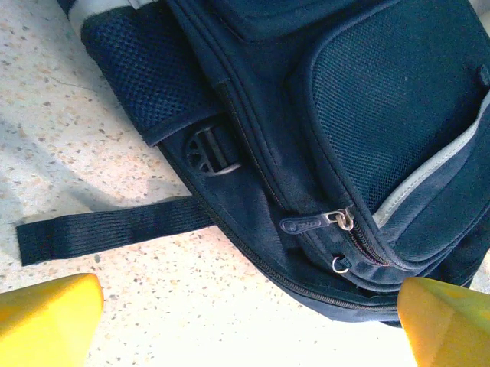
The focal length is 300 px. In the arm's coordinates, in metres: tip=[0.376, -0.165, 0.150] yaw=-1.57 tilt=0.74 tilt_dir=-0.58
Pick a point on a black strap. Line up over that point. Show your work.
Black strap: pixel (69, 236)
Where the gripper would land: (164, 251)
Gap right in the picture ≈ -0.060 m
Gap up in the picture ≈ 0.012 m
Picture right, in the arm's axes = (cos(yaw), sin(yaw)) = (cos(-1.57), sin(-1.57)) = (0.001, -1.000)
Picture up, in the arm's axes = (-sin(yaw), cos(yaw)) = (1.000, 0.001)
Move = gap right × picture right + gap up × picture up = -0.060 × (0.001, -1.000) + 0.012 × (1.000, 0.001) = (0.012, 0.060) m
Goal = tip + move = (0.376, -0.165) + (0.012, 0.060) = (0.388, -0.105) m
Length of the move = √(0.012² + 0.060²) = 0.061 m
Lined up already (within 0.02 m)? 0.061 ≥ 0.02, so no
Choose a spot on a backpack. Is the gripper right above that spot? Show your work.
Backpack: pixel (320, 126)
Where the gripper would land: (164, 251)
Gap right in the picture ≈ 0.055 m
Gap up in the picture ≈ 0.070 m
Picture right, in the arm's axes = (cos(yaw), sin(yaw)) = (cos(-1.57), sin(-1.57)) = (0.001, -1.000)
Picture up, in the arm's axes = (-sin(yaw), cos(yaw)) = (1.000, 0.001)
Move = gap right × picture right + gap up × picture up = 0.055 × (0.001, -1.000) + 0.070 × (1.000, 0.001) = (0.070, -0.055) m
Goal = tip + move = (0.376, -0.165) + (0.070, -0.055) = (0.446, -0.220) m
Length of the move = √(0.070² + (-0.055)²) = 0.089 m
Lined up (within 0.02 m)? 0.089 ≥ 0.02, so no
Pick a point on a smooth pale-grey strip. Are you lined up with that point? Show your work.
Smooth pale-grey strip: pixel (446, 153)
Where the gripper would land: (164, 251)
Gap right in the picture ≈ 0.158 m
Gap up in the picture ≈ 0.067 m
Picture right, in the arm's axes = (cos(yaw), sin(yaw)) = (cos(-1.57), sin(-1.57)) = (0.001, -1.000)
Picture up, in the arm's axes = (-sin(yaw), cos(yaw)) = (1.000, 0.001)
Move = gap right × picture right + gap up × picture up = 0.158 × (0.001, -1.000) + 0.067 × (1.000, 0.001) = (0.067, -0.158) m
Goal = tip + move = (0.376, -0.165) + (0.067, -0.158) = (0.443, -0.323) m
Length of the move = √(0.067² + (-0.158)²) = 0.172 m
Lined up (within 0.02 m)? 0.172 ≥ 0.02, so no
